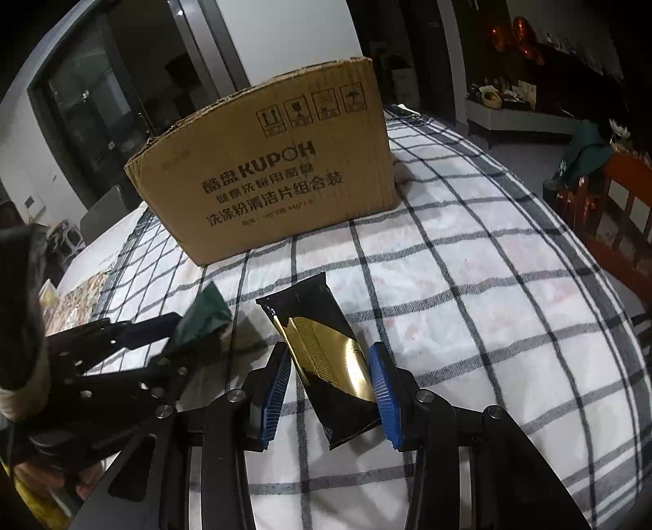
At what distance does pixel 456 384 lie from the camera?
0.128 metres

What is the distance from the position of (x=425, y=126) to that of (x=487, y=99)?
184.2 cm

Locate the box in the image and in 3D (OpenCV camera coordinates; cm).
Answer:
(277,171), at (-4.3, -9.1, 19.2)

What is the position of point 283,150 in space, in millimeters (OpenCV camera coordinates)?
(-37, -103, 177)

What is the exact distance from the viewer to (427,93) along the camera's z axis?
2295 mm

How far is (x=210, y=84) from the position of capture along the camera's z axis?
1.050m

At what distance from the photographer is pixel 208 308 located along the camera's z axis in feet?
0.515

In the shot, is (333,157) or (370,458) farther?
(333,157)

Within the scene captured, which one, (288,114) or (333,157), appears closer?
(288,114)

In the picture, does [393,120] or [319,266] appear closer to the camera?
[319,266]

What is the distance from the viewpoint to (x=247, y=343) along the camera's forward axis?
18.7 cm

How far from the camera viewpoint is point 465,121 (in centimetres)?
181.9

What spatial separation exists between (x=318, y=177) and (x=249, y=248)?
107 millimetres

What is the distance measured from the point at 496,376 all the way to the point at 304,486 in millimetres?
133

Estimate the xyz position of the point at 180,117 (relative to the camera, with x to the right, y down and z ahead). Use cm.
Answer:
(-216.2, -237.2, 258.4)

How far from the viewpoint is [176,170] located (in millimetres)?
170

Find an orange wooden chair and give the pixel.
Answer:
(626, 170)

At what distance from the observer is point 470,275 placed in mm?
170

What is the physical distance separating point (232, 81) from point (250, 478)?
1.527 m

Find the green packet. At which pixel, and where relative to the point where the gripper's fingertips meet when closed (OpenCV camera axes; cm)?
(204, 318), offset (-8.5, -1.1, 2.4)
